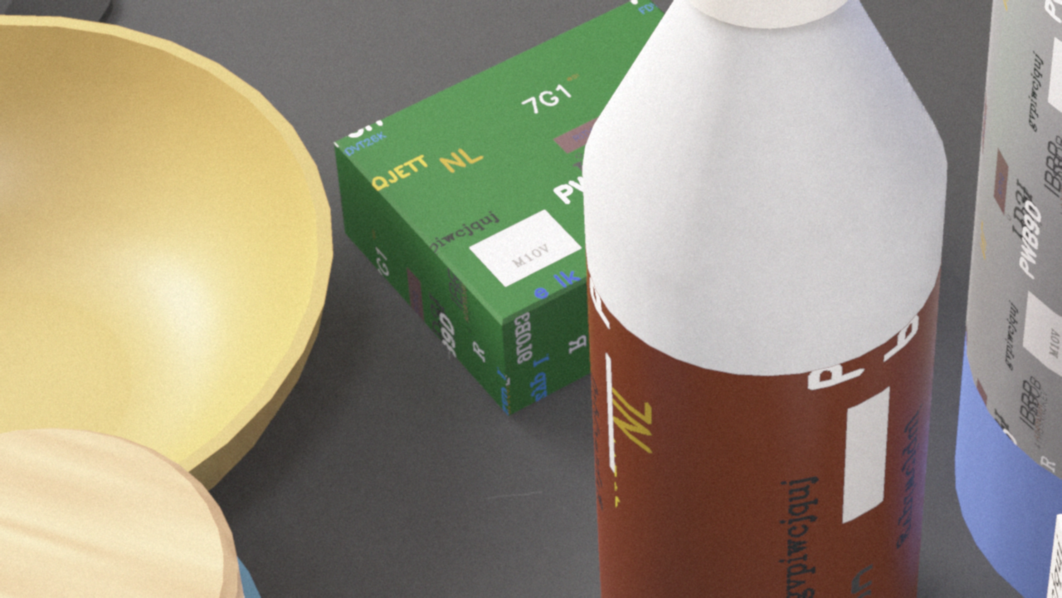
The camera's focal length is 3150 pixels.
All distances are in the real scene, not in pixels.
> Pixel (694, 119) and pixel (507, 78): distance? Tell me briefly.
Best guess: 19.6cm.
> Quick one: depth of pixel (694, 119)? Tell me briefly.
Roughly 49.3cm from the viewpoint.
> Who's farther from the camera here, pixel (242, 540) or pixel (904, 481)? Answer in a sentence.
It would be pixel (242, 540).
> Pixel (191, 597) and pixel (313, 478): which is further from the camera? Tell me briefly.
Pixel (313, 478).
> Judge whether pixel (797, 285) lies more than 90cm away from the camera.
no
